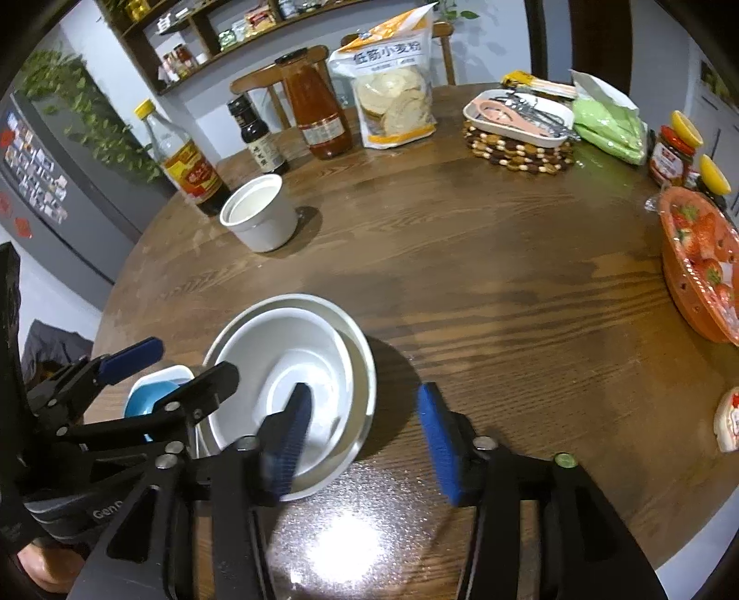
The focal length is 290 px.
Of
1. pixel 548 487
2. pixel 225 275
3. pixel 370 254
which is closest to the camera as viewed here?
pixel 548 487

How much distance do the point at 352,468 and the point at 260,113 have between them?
139.6 cm

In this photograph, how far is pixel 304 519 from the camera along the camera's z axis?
0.17 meters

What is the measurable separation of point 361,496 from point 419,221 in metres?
0.25

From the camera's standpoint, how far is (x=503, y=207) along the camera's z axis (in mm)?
258

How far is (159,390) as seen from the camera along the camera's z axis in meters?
0.24

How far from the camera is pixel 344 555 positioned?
0.15m

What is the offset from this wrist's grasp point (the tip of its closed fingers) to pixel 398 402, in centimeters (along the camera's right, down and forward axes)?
(2.2, 2.6, 7.0)

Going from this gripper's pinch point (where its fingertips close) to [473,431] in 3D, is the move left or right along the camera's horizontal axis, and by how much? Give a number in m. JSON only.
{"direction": "right", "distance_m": 0.034}

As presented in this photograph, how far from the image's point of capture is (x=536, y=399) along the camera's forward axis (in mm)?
170

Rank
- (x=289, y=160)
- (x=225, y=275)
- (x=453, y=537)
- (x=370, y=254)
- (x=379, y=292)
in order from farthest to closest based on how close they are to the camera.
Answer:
(x=289, y=160) > (x=225, y=275) > (x=370, y=254) > (x=379, y=292) > (x=453, y=537)

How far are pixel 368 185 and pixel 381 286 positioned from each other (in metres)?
0.16

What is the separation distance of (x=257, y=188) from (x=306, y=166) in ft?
0.41

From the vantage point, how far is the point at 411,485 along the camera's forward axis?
0.17m

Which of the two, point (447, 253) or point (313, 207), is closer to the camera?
point (447, 253)

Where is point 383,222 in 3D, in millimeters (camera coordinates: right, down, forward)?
(17, -99, 289)

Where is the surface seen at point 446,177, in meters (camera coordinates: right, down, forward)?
(0.094, -0.165, 0.301)

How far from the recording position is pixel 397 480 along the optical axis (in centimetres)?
17.2

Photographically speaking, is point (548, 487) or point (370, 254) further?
point (370, 254)

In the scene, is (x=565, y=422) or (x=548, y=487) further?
(x=565, y=422)

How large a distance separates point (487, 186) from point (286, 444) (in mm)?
316

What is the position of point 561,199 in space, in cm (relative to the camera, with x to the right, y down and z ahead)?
(21.7, -13.0, 24.4)

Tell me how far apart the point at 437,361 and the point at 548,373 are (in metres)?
0.09

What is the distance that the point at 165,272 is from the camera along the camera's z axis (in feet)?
1.26

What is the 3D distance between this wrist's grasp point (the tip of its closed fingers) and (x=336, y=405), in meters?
0.08

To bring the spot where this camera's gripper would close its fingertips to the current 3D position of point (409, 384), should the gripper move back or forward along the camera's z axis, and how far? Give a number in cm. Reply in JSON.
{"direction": "forward", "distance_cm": 7.4}

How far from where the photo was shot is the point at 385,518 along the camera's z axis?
160 mm
